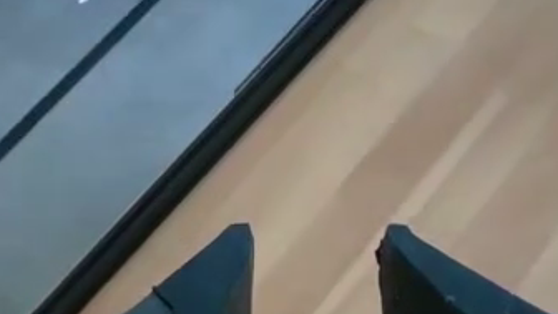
What's the z-distance of the spot at pixel (464, 7) from the camera? Measure in centimetres. Just the number.
48.1
Which one is more in the foreground, the spot at pixel (523, 284) or the spot at pixel (37, 171)?
spot at pixel (523, 284)
Let me know whether the spot at pixel (518, 260) is farther from the camera than 70 cm. Reply YES or NO.
NO.
Depth reading at the spot at pixel (195, 102)? Measure in centimetres. Just the number.
161.1
More than 20 cm between the camera and the spot at pixel (273, 78)? Reply YES or NO.
YES.
How far away does the spot at pixel (379, 97) sit from the point where this was shot? Measure in centimetres. Just the number.
45.8
